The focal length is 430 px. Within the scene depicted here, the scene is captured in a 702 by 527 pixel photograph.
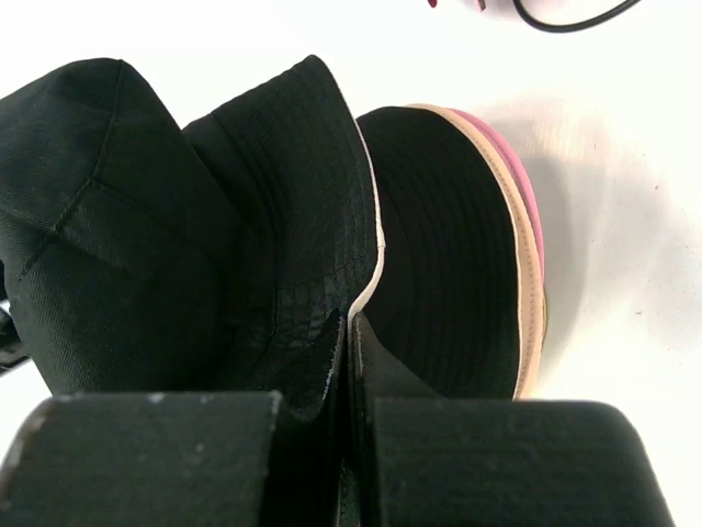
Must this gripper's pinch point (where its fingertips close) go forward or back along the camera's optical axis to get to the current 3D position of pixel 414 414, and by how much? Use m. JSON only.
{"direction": "back", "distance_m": 0.116}

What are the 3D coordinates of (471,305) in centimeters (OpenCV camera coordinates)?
(5.6, 1.9, 21.0)

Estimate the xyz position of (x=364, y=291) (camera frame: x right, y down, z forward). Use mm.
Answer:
(3, 9, 147)

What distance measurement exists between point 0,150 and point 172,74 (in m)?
0.69

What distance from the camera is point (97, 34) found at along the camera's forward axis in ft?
2.17

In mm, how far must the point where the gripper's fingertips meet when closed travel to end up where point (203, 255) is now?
71

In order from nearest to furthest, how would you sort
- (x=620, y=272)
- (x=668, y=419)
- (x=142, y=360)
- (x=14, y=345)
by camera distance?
(x=142, y=360) < (x=668, y=419) < (x=620, y=272) < (x=14, y=345)

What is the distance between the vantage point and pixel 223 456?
3.2 centimetres

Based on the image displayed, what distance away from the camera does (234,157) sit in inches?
8.01

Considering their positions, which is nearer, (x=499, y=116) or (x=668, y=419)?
(x=668, y=419)

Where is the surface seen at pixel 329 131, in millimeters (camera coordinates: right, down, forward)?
(-11, -57, 180)

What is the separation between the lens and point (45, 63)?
2.085 feet

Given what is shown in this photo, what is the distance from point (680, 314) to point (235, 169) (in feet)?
0.85

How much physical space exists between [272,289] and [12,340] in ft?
0.94

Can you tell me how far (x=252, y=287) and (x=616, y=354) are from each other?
23.2 cm

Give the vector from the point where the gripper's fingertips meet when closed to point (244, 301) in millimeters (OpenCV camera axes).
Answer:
(-47, -2, 36)

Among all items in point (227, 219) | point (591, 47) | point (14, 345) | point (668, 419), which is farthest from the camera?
point (14, 345)

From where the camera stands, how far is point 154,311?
6.18 inches

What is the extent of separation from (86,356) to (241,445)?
0.451 ft

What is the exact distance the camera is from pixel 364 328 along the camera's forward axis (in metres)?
0.12

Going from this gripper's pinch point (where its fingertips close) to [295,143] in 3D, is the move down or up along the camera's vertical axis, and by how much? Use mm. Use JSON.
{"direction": "up", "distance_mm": 71}

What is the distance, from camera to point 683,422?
0.24m

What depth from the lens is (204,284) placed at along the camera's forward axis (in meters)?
0.17

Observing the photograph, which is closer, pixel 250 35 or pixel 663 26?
pixel 663 26

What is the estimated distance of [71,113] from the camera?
0.15 metres

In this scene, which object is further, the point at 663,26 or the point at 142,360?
the point at 663,26
